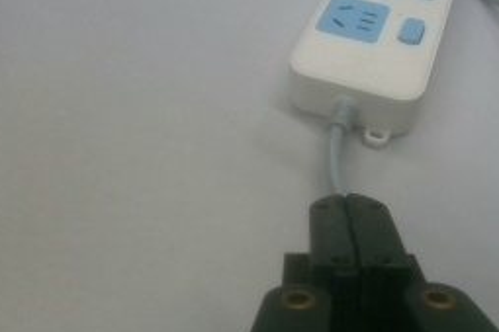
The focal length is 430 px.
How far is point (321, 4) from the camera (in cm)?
24.1
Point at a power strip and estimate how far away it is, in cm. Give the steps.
Position in the image: (366, 49)
Edges: (309, 24), (433, 61)
Apparent span = √((433 − 309)² + (61 − 24)²) = 129 px
Real span ≈ 6.9 cm
Distance = focal length × real span ÷ apparent span = 430 × 6.9 ÷ 129 = 23.0 cm
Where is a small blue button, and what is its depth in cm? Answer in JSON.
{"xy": [411, 30], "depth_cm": 22.7}
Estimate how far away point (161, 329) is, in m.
0.177
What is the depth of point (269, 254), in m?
0.194
